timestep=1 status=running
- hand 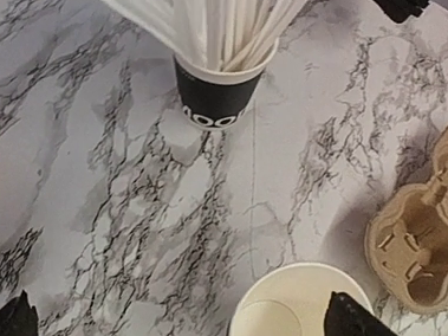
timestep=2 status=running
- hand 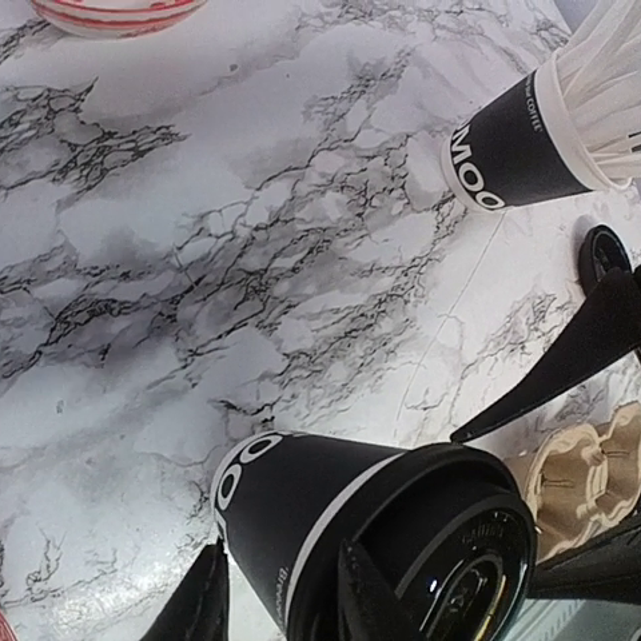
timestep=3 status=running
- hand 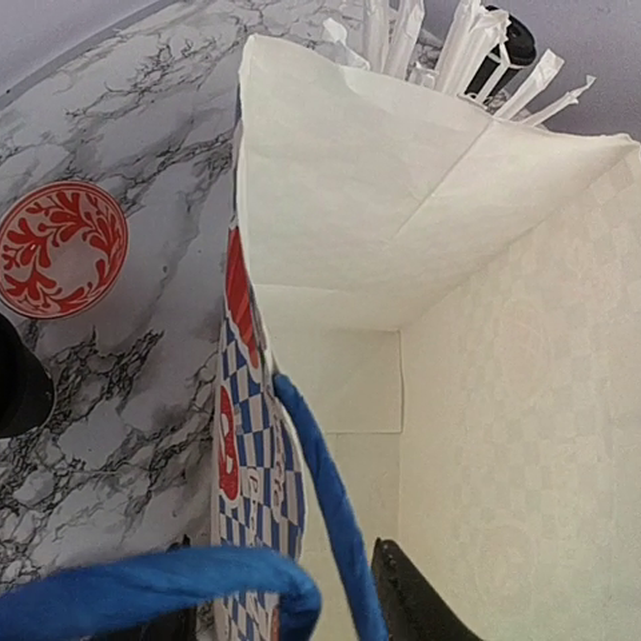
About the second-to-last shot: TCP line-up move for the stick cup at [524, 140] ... 13cm to the right, 9cm up
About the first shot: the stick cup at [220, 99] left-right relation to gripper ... right
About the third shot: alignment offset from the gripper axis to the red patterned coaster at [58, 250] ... 19cm to the left, 0cm up
